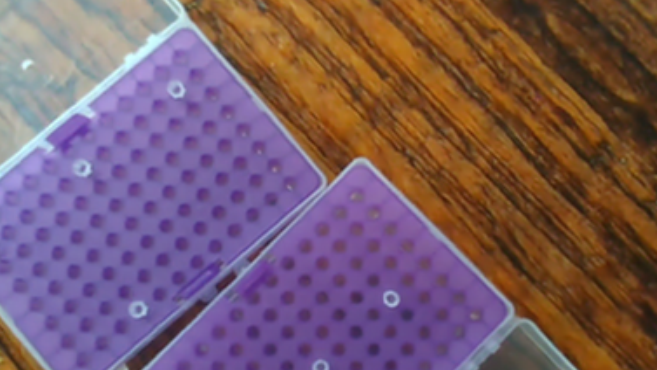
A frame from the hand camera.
The estimated width of the purple holder near [114, 224] is eight centimetres.
The longest side of the purple holder near [114, 224] is approximately twelve centimetres.
Along the camera's viewing axis, the purple holder near [114, 224] is twenty-nine centimetres out.
